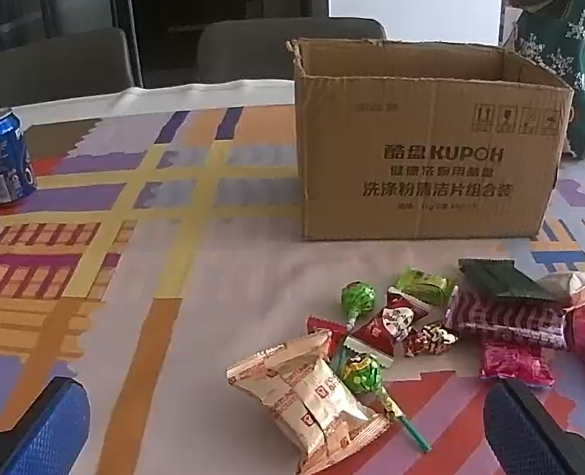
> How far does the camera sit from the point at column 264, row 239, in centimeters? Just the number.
43.1
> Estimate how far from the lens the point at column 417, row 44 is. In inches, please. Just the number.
17.9
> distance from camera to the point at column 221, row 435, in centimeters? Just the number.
26.5
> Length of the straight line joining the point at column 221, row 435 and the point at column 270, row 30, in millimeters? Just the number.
786
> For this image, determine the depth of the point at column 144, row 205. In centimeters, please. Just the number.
49.3
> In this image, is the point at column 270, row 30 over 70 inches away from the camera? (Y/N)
N
